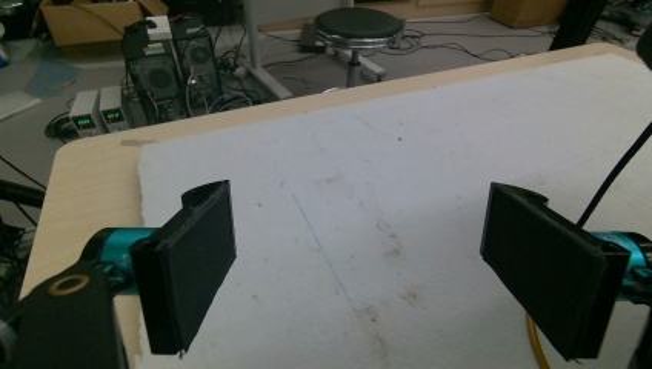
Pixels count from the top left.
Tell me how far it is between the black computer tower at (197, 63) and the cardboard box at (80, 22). Just about 1048 mm.
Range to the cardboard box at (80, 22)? The depth is 1961 mm.
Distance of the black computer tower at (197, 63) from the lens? Maybe 1528 mm.
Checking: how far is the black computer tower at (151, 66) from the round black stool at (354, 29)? About 792 mm.
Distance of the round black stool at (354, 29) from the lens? Its depth is about 1114 mm.
